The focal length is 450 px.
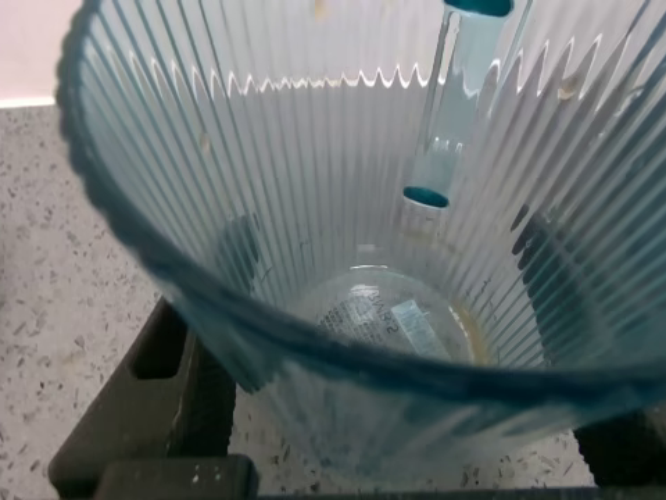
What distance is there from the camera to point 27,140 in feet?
0.799

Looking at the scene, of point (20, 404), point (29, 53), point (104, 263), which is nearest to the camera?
point (20, 404)

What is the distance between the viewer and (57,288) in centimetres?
19.0

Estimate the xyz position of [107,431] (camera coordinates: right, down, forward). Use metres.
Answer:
(-0.033, 0.027, 0.067)

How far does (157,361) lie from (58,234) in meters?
0.160

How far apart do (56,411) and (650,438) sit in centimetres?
17.5

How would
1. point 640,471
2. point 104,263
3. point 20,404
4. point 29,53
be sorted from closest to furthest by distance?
point 640,471 → point 20,404 → point 104,263 → point 29,53

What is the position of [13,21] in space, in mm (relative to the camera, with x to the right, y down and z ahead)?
(-162, -116, 231)

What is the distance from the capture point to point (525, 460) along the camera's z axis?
5.79 inches

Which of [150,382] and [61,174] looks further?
[61,174]

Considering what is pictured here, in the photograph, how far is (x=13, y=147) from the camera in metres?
0.241

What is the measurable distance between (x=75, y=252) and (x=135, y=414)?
157 millimetres

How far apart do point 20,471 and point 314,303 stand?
110 millimetres

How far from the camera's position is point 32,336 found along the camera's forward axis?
177 millimetres

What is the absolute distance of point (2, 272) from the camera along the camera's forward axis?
194 millimetres

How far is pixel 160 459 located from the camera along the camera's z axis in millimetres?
62

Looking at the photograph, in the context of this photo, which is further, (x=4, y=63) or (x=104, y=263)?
(x=4, y=63)

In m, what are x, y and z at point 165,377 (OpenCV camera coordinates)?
(-0.028, 0.021, 0.077)

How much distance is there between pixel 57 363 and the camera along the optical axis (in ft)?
0.559

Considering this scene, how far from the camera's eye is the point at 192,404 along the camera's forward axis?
0.073m

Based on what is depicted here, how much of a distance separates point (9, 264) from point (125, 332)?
67 millimetres

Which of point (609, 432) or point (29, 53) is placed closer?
point (609, 432)

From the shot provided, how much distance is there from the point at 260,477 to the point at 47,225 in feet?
0.493
